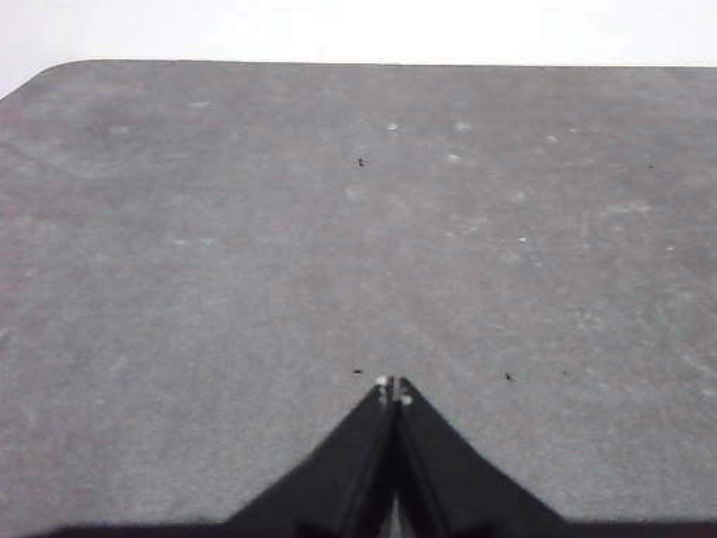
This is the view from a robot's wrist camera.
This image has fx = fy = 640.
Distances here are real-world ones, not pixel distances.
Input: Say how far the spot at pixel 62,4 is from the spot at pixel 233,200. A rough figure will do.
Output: About 17 inches.
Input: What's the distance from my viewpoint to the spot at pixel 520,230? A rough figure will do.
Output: About 17 inches.
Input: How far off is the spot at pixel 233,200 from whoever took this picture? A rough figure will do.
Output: About 18 inches.
